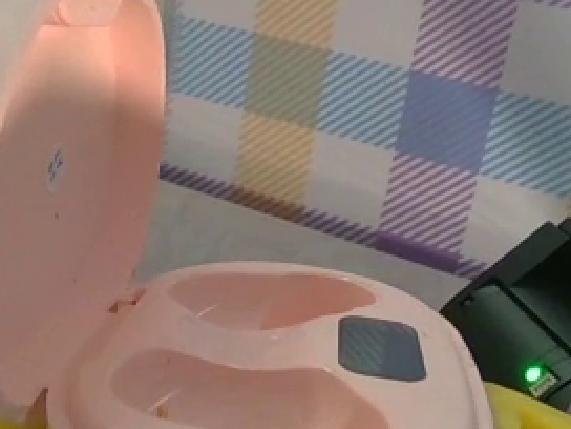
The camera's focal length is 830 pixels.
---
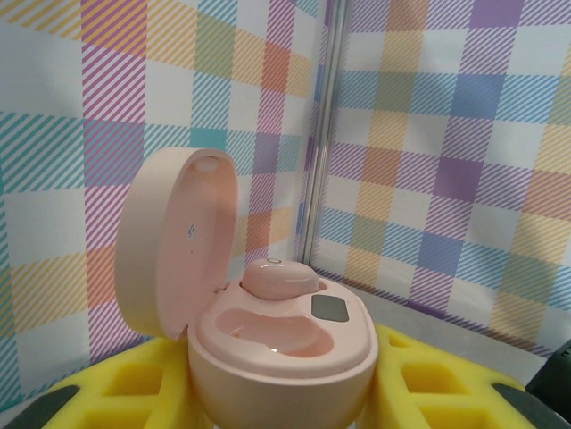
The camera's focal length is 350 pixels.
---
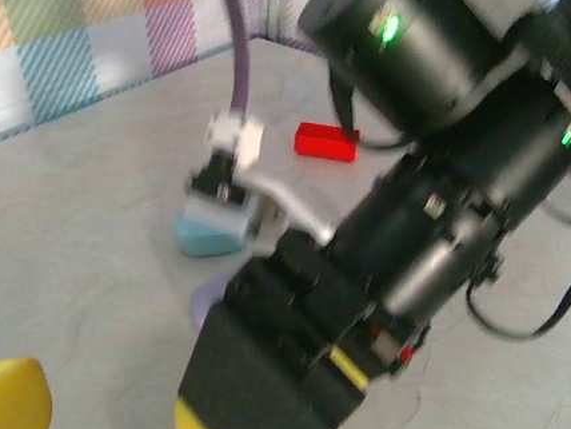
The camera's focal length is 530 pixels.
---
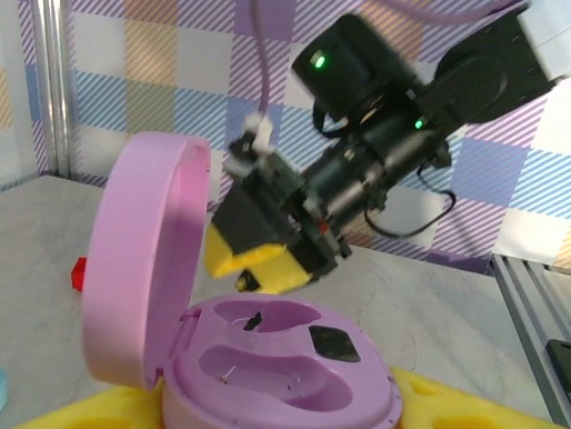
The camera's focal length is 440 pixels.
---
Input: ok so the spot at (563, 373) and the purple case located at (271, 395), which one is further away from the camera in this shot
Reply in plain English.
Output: The more distant is the spot at (563, 373).
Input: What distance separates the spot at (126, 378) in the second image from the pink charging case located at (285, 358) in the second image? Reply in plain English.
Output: Around 3 cm.
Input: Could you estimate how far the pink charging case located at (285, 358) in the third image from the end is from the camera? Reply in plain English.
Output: Maybe 6 cm.
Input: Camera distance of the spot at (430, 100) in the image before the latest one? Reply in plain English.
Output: 18 cm.
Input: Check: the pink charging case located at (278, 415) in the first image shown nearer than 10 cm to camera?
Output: yes
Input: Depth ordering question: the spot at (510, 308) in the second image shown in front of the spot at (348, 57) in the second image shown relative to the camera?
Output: yes
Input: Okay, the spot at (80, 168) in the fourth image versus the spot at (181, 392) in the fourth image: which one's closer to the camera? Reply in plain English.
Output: It's the spot at (181, 392) in the fourth image.
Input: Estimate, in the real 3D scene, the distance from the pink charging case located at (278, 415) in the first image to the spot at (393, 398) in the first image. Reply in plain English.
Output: Close to 1 cm.
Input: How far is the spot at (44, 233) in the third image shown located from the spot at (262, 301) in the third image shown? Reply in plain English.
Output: Looks like 30 cm.
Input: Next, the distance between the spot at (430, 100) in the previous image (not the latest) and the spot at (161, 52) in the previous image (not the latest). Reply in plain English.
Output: Close to 60 cm.
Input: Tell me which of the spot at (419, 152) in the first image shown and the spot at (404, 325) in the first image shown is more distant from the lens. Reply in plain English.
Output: It would be the spot at (419, 152) in the first image shown.
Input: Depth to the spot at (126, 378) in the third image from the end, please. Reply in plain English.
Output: Roughly 7 cm.
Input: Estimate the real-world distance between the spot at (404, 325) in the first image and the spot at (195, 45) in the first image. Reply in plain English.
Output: ~85 cm
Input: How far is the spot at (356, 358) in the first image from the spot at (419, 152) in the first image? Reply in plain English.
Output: About 78 cm, straight-line.
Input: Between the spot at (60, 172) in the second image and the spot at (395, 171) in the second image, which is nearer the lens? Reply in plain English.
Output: Going with the spot at (60, 172) in the second image.
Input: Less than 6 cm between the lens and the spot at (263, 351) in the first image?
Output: no
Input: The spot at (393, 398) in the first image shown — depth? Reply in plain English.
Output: Looks like 7 cm.
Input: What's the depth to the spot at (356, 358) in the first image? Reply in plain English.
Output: 8 cm, roughly.
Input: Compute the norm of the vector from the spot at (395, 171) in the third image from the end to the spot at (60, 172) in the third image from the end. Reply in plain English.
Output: Looks like 69 cm.
